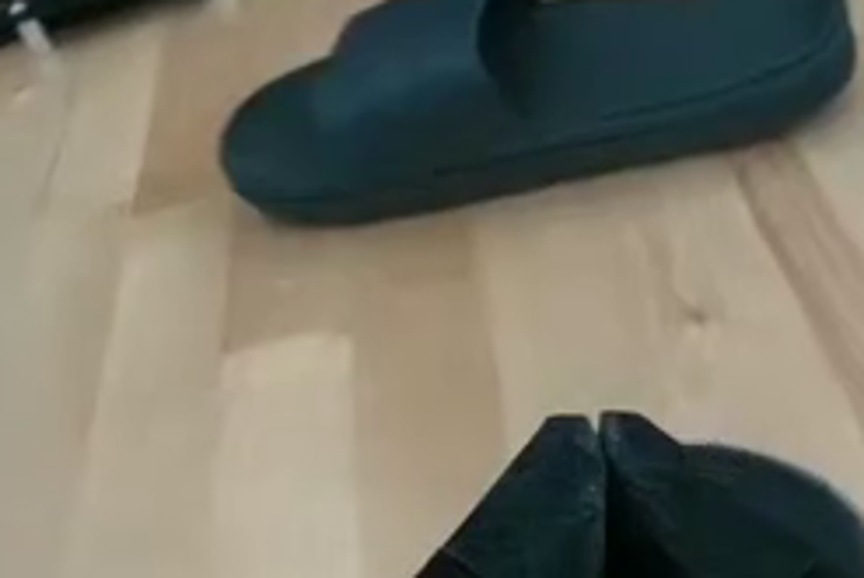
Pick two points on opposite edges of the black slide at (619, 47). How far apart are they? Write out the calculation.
Actual span ≈ 23.5 cm
Opposite edges: (227, 131), (843, 0)
Span in pixels = √((843 - 227)² + (131 - 0)²) = 630 px
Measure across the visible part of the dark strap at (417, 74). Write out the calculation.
Actual span ≈ 7.8 cm
Opposite edges: (315, 121), (513, 31)
Span in pixels = √((513 - 315)² + (121 - 31)²) = 217 px
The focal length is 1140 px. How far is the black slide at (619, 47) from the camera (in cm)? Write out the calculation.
Depth = focal length × actual span / span in pixels = 1140 × 23.5 / 630 = 42.5 cm
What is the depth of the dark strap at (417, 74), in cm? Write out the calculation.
Depth = focal length × actual span / span in pixels = 1140 × 7.8 / 217 = 41.0 cm
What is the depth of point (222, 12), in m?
0.601
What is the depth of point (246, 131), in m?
0.443
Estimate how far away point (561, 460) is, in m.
0.093
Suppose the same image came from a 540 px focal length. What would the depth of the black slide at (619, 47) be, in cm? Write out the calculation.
Depth = focal length × actual span / span in pixels = 540 × 23.5 / 630 = 20.1 cm
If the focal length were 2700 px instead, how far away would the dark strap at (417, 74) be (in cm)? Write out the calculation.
Depth = focal length × actual span / span in pixels = 2700 × 7.8 / 217 = 97.1 cm
